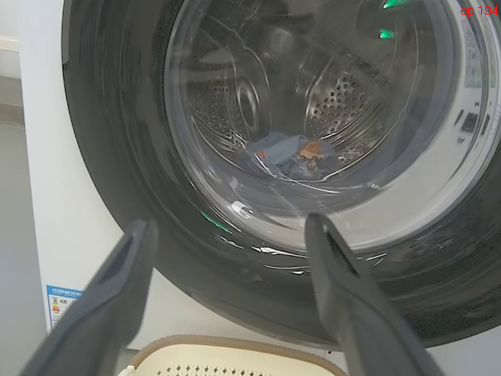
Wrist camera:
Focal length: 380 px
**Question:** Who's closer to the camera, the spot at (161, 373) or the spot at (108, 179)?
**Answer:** spot at (108, 179)

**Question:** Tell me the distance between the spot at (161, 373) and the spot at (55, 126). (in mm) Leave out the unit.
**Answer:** 324

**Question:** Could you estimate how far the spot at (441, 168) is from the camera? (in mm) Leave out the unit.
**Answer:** 429

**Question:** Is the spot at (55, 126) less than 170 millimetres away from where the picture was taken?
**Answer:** Nope

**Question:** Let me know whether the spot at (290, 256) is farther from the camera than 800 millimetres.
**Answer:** Nope

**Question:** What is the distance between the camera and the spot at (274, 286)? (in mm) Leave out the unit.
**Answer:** 414

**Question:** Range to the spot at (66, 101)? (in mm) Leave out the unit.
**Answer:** 378

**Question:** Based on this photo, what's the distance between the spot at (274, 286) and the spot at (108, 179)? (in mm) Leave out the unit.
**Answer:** 209

